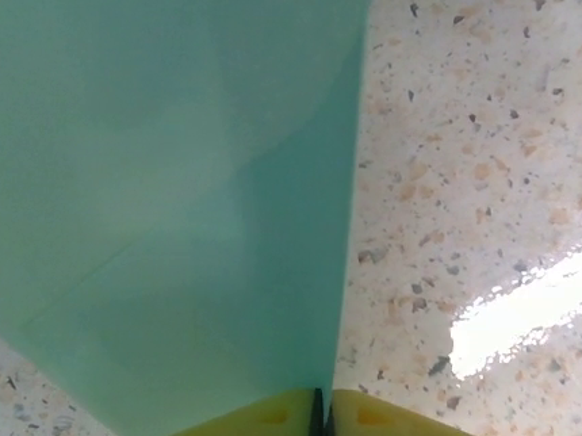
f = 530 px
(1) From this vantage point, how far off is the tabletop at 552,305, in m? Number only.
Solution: 0.110
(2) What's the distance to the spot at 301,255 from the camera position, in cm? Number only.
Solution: 11.4
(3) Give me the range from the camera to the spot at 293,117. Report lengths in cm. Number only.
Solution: 11.0
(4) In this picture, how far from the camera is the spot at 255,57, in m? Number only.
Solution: 0.108
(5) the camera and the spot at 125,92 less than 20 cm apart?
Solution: Yes.
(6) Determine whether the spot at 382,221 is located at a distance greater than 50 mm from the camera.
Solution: Yes.
